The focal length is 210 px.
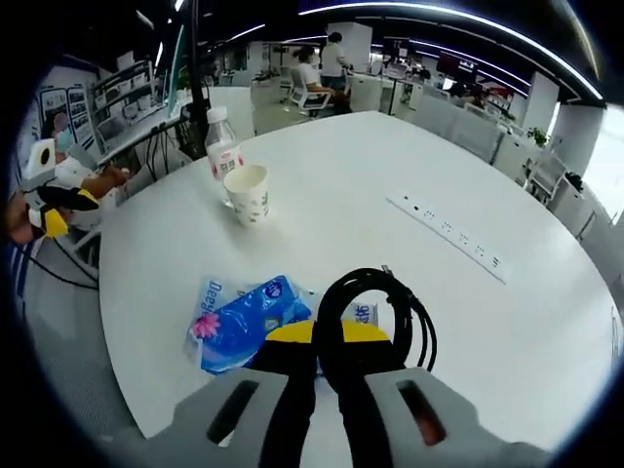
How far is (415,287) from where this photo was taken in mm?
254

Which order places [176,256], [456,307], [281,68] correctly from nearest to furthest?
[456,307] → [176,256] → [281,68]

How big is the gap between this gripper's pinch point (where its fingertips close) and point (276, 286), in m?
0.113

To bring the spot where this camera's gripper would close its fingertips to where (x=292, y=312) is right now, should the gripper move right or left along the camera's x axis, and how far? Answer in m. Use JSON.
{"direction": "left", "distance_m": 0.040}

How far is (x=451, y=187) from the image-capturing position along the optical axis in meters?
0.438

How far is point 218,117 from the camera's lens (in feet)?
0.801

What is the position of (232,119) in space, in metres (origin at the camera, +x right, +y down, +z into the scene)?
(-0.871, -1.056, 1.664)

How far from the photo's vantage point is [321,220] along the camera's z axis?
13.14 inches

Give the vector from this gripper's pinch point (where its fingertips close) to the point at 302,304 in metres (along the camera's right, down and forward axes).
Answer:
(-0.030, 0.017, 0.058)

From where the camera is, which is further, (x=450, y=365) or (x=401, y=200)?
(x=401, y=200)

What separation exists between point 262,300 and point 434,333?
211 mm

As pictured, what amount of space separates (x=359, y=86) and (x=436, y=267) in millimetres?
3707

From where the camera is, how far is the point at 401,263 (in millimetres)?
280

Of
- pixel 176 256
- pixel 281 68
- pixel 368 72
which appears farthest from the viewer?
pixel 281 68

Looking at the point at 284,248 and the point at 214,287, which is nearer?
the point at 214,287

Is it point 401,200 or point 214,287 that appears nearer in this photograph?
point 214,287

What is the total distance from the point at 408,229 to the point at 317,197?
0.171 metres

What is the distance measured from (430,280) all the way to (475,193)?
1.150 feet

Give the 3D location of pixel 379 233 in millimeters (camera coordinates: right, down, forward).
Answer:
(91, 8, 320)

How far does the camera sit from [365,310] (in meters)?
0.215

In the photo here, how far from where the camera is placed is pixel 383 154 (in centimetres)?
52.3

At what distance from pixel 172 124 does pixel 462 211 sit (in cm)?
71.3

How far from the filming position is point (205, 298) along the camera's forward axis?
0.660ft

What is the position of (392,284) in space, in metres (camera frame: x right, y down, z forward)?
(0.050, 0.040, 0.138)

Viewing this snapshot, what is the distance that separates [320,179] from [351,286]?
314 millimetres

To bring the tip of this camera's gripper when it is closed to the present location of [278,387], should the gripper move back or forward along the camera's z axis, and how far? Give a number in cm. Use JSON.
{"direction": "back", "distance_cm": 7.8}

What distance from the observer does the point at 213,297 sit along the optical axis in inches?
8.21
